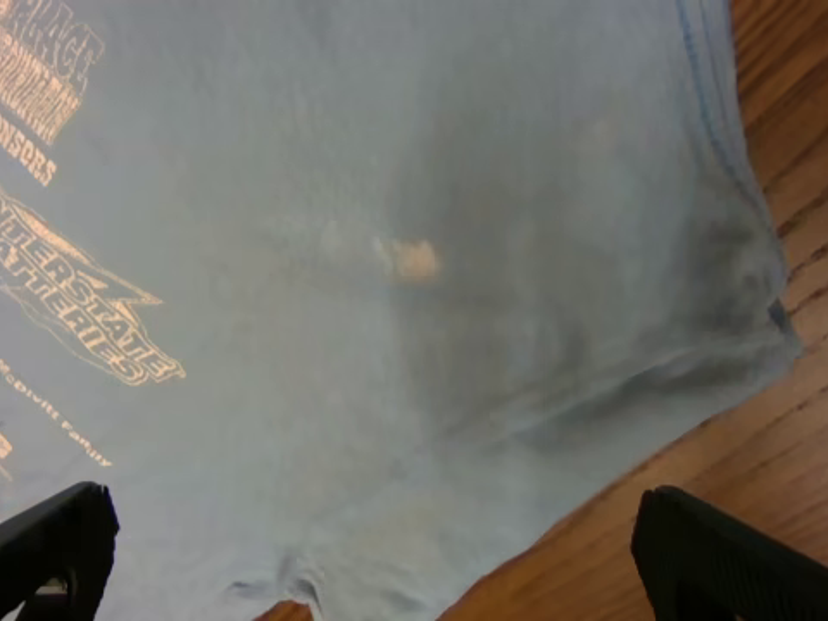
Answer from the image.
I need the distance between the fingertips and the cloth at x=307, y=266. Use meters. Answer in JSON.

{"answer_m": 0.111}

